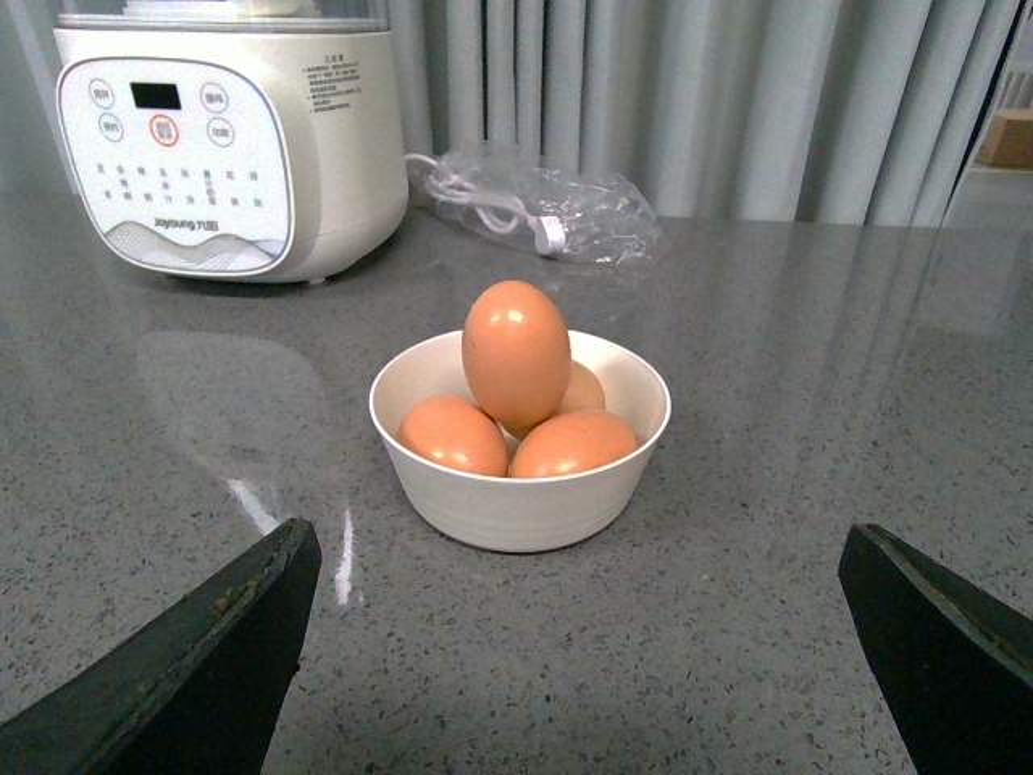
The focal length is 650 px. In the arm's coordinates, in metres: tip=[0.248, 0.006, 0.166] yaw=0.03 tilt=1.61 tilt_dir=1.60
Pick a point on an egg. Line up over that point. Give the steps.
Egg: pixel (517, 351)
Where the gripper would land: below the picture
Error right in the picture: about -0.009 m
Error up in the picture: about 0.137 m
Picture right, in the arm's axes = (cos(yaw), sin(yaw)) = (cos(0.03), sin(0.03)) = (1.000, 0.030)
Picture up, in the arm's axes = (-sin(yaw), cos(yaw)) = (-0.030, 1.000)
Move = error right * picture right + error up * picture up = -0.009 * (1.000, 0.030) + 0.137 * (-0.030, 1.000) = (-0.013, 0.137) m
New position = tip + move = (0.248, 0.006) + (-0.013, 0.137) = (0.235, 0.143) m
Distance to move = sqrt((-0.013)^2 + 0.137^2) = 0.138 m
Lined up before the move (within 0.02 m)? 0.138 >= 0.02, so no
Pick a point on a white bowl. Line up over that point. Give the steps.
White bowl: pixel (517, 514)
Where the gripper would land: below the picture
Error right in the picture: about -0.009 m
Error up in the picture: about 0.096 m
Picture right, in the arm's axes = (cos(yaw), sin(yaw)) = (cos(0.03), sin(0.03)) = (1.000, 0.030)
Picture up, in the arm's axes = (-sin(yaw), cos(yaw)) = (-0.030, 1.000)
Move = error right * picture right + error up * picture up = -0.009 * (1.000, 0.030) + 0.096 * (-0.030, 1.000) = (-0.012, 0.096) m
New position = tip + move = (0.248, 0.006) + (-0.012, 0.096) = (0.236, 0.102) m
Distance to move = sqrt((-0.012)^2 + 0.096^2) = 0.097 m
Lined up before the move (within 0.02 m)? 0.097 >= 0.02, so no
